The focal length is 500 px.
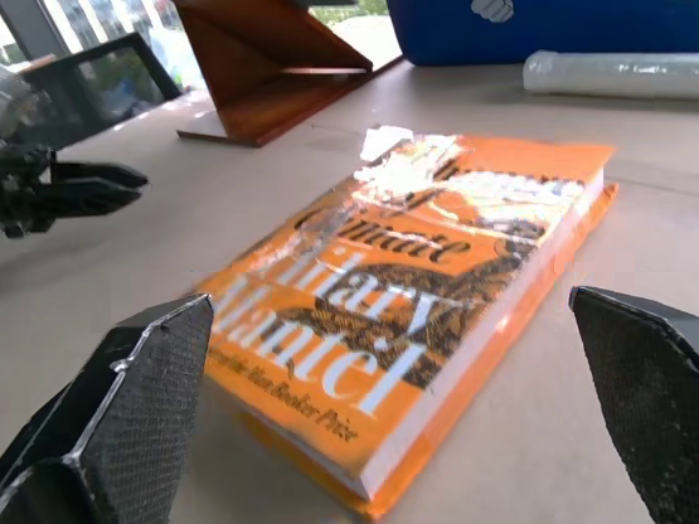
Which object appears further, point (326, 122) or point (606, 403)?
point (326, 122)

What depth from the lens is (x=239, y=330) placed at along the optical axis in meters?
0.208

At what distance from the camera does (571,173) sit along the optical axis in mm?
241

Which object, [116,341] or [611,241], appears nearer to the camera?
[116,341]

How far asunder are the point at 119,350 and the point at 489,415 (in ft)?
0.443

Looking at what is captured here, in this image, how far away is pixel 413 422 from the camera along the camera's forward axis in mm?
159

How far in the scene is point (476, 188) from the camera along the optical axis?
0.820 feet

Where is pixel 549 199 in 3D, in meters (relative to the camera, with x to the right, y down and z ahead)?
(0.091, -0.028, 0.226)

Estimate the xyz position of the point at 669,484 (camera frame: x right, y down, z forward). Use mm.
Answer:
(46, 32, 72)

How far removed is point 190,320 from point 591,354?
0.077 metres

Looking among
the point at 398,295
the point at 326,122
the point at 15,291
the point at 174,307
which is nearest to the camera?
the point at 174,307

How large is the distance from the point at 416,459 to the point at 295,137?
13.74 inches

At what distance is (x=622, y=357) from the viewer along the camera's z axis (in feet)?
0.278

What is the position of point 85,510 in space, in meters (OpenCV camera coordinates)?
(-0.031, 0.029, 0.058)

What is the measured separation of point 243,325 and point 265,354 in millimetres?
23

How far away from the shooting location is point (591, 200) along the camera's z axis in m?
0.237

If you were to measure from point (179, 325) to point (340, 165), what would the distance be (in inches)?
11.89

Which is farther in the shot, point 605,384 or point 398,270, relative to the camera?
point 398,270

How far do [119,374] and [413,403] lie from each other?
0.109 m

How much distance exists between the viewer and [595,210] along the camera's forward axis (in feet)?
0.785

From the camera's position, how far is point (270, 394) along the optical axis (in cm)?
17.3

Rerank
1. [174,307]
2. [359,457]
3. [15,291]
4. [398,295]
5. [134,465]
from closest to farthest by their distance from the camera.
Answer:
[134,465] < [174,307] < [359,457] < [398,295] < [15,291]

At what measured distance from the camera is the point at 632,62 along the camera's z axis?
0.339 meters
